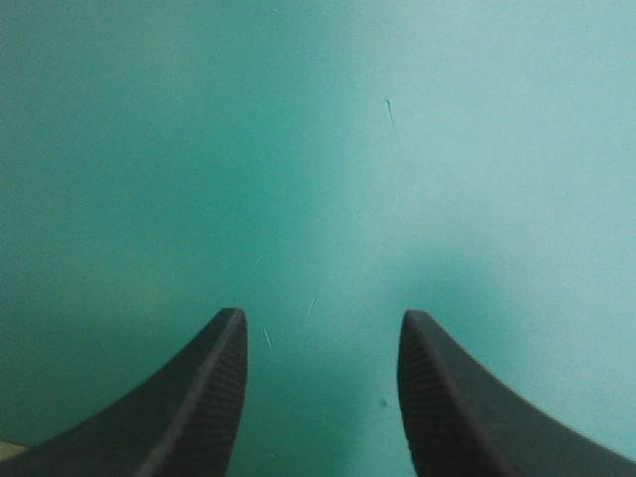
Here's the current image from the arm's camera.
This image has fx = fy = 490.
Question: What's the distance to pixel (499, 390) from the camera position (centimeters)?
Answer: 8.5 centimeters

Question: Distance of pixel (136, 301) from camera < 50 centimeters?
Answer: yes

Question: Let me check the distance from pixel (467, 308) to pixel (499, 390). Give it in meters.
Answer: 0.189 meters

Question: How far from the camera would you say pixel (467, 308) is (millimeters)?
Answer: 266 millimeters

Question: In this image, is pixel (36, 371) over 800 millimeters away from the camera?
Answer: no

